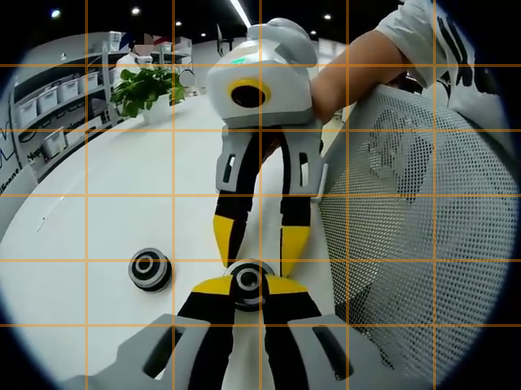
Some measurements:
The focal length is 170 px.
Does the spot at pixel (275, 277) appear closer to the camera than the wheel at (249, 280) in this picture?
yep

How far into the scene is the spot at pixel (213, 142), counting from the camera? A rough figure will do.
around 387 millimetres

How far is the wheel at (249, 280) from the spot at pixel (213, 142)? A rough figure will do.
around 342 millimetres

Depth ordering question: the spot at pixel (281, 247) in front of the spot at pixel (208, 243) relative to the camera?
yep

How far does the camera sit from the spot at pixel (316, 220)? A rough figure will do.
around 198 millimetres

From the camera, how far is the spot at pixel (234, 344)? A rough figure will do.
around 94 millimetres

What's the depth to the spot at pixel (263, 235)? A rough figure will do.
around 180 millimetres

